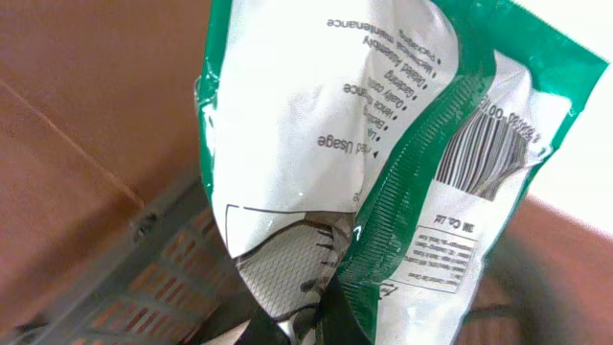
- the surface at x=154, y=316 compared to the surface at x=240, y=304, nearer: the surface at x=154, y=316
- the surface at x=232, y=36/the surface at x=83, y=133 farther from lens: the surface at x=83, y=133
- z offset the surface at x=57, y=329 from the surface at x=265, y=109: 2.6 inches
- the surface at x=301, y=161 distance from lens: 5.1 inches
- range the surface at x=57, y=329 to the surface at x=301, y=161: 7.7 inches
